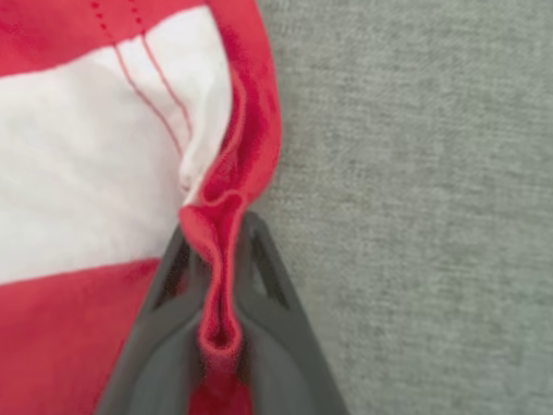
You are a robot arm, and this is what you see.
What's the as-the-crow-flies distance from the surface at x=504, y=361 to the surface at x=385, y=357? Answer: 2.1 cm
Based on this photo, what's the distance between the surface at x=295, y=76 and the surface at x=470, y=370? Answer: 6.2 cm
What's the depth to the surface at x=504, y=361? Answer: 10.0 cm
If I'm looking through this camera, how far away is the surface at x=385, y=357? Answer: 9.8 cm
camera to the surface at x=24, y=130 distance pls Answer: 9.5 cm
